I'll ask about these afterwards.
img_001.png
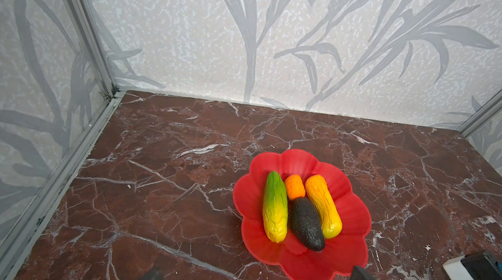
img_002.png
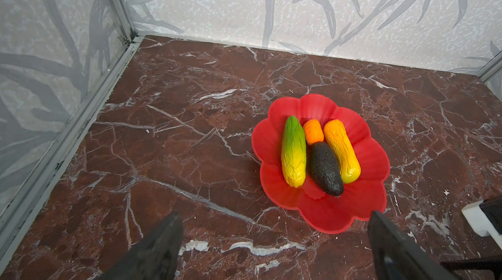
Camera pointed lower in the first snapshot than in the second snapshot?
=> No.
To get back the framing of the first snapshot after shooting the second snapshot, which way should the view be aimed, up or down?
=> Up.
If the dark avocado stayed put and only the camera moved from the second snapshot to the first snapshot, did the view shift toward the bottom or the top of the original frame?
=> The top.
